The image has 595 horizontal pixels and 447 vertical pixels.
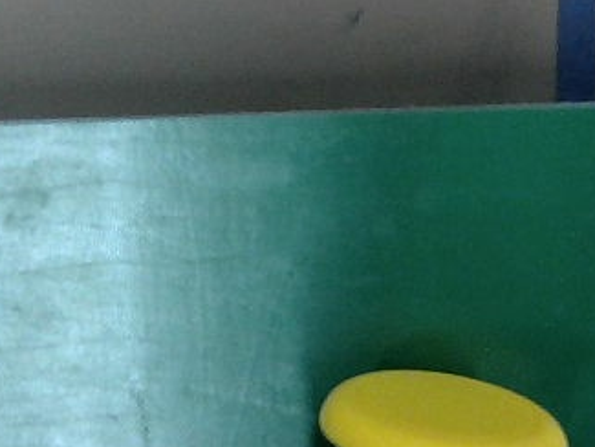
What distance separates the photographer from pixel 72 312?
16.7 cm

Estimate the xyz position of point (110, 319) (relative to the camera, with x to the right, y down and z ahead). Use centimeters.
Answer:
(-3.6, 1.9, 16.6)

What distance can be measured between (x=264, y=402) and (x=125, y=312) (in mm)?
32

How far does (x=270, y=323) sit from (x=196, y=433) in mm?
27

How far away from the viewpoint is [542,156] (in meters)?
0.153

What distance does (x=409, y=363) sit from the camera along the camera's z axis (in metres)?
0.160

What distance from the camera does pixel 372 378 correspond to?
0.154 metres

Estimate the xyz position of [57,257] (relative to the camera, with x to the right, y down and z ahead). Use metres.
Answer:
(-0.046, 0.007, 0.166)

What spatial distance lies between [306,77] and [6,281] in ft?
0.320

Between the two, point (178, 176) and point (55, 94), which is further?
point (55, 94)

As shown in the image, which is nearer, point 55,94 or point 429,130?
point 429,130

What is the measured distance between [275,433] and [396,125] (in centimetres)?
6.4

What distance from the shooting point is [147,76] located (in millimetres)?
232

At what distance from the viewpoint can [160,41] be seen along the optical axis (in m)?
0.231

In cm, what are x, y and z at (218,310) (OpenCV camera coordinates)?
(-1.5, 1.7, 16.3)

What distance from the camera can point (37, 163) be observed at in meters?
0.164

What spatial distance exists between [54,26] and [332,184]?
114 mm

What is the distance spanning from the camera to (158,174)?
0.531 ft

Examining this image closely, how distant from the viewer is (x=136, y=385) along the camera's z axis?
0.166m
